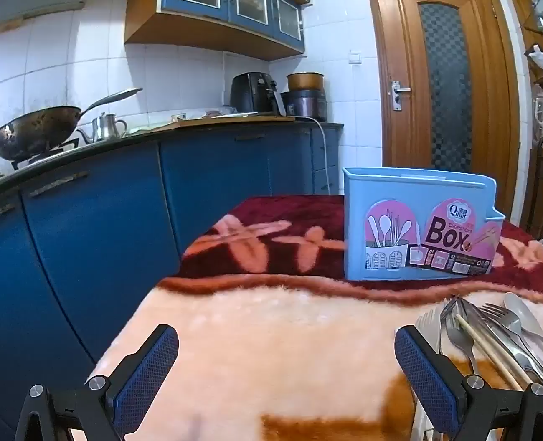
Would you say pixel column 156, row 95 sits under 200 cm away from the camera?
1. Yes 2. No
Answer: 1
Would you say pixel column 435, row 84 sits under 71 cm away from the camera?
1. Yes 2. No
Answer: 2
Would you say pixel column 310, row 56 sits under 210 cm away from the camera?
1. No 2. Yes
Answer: 2
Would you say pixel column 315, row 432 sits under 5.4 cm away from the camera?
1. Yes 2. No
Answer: 2
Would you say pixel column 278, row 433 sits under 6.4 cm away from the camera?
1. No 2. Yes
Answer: 1
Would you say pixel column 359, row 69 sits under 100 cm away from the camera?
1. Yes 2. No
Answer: 2
